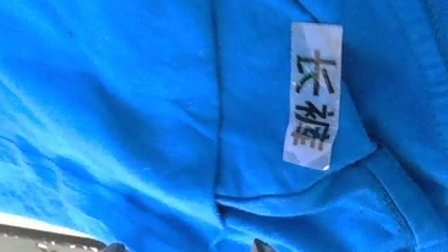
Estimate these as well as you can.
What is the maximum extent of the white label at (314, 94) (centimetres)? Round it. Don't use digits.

four centimetres

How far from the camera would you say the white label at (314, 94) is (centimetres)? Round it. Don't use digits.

thirteen centimetres

